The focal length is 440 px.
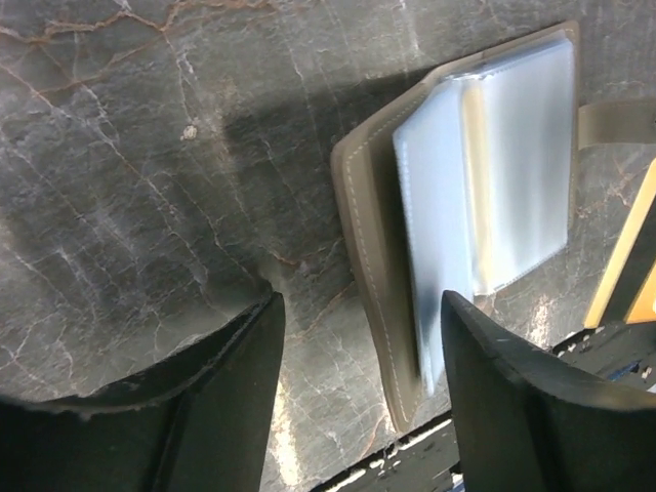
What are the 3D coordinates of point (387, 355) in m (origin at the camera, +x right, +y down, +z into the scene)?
(0.018, 0.033, 0.132)

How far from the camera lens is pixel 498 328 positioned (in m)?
0.105

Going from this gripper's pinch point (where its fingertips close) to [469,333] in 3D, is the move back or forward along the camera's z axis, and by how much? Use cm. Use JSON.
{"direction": "back", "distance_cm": 4.5}

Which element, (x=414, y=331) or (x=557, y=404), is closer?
(x=557, y=404)

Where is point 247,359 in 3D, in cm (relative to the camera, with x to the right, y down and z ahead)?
(-1.8, 2.6, 10.2)

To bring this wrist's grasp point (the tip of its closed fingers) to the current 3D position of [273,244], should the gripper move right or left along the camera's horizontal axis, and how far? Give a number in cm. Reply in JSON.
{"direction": "left", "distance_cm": 2.9}

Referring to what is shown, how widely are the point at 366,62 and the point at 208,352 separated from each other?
102 millimetres

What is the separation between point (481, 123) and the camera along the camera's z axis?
15.7 cm

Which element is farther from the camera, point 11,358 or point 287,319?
point 287,319

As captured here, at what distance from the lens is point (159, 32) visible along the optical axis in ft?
0.373

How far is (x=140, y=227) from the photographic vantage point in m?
0.127

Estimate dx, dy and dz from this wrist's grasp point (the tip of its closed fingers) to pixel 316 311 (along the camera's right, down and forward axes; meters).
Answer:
(-0.015, 0.005, 0.018)

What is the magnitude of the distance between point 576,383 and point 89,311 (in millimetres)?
121

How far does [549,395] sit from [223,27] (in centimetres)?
11.6

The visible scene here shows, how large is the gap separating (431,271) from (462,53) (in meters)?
0.085

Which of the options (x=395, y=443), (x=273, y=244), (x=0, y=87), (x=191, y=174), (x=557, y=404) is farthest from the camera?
(x=395, y=443)

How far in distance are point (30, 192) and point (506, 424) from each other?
0.387ft

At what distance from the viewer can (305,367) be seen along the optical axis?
17.3 centimetres

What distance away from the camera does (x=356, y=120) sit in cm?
14.9

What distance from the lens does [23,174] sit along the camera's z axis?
0.361ft

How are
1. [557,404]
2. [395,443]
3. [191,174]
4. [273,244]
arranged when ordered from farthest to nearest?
[395,443] > [273,244] > [191,174] > [557,404]

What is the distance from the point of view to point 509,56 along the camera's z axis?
0.164 metres

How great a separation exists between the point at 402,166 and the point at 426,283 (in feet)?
0.134

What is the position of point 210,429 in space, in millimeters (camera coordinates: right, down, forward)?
(-20, 32, 80)

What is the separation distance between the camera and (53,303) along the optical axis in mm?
123

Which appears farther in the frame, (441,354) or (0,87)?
(441,354)

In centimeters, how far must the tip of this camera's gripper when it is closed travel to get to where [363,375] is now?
5.6
